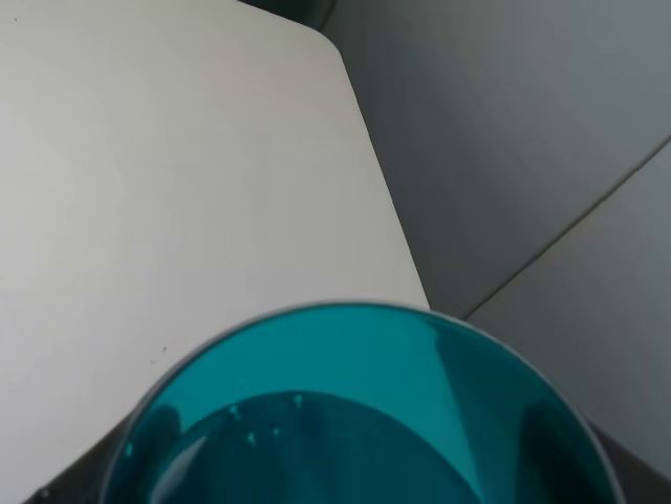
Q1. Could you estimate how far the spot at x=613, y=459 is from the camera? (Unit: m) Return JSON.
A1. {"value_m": 0.091}

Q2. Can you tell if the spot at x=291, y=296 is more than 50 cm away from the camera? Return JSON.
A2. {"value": false}

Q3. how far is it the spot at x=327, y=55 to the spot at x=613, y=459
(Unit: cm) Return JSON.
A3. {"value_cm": 44.9}

